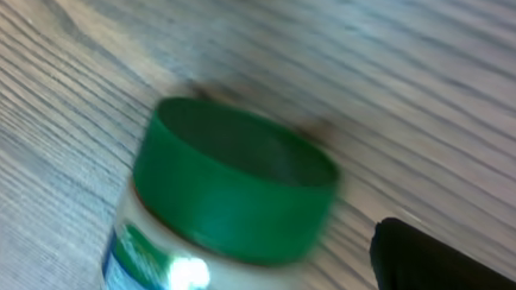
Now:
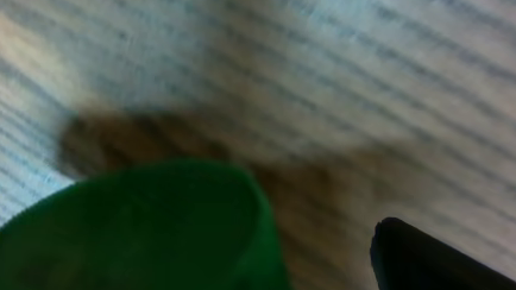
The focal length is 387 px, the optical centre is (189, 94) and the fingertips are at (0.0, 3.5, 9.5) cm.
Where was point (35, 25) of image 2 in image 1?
[113, 15]
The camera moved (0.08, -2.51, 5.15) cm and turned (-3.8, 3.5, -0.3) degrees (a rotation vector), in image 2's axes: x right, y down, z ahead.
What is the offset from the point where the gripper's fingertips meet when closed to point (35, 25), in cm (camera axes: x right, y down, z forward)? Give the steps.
Match in image 1: (113, 15)
Lens distortion: small
Corrected for the turn = (113, 15) rotated by (3.8, -3.5, 0.3) degrees = (87, -14)
Shift in x = 87 - 35 = 52 px
Pixels from centre = 87 - 189 = -102 px
Depth = (focal length * move right - pixels from centre * move ahead) / shift = (387 * 0.08 - (-102) * 5.15) / 52 = (30.96 - (-525.3)) / 52 = 556.26 / 52 = 10.7 cm
Right of the camera = (x - centre x) * depth / focal length = (35 - 189) * 10.7 / 387 = -4.3 cm
Down from the camera = (y - centre y) * depth / focal length = (25 - 94) * 10.7 / 387 = -1.9 cm
Offset = (right, down, depth) - fingertips = (-4.3, -1.9, 10.7) - (0.0, 3.5, 9.5) = (-4.3, -5.4, 1.2) cm
Would the fingertips close on that exact spot? no
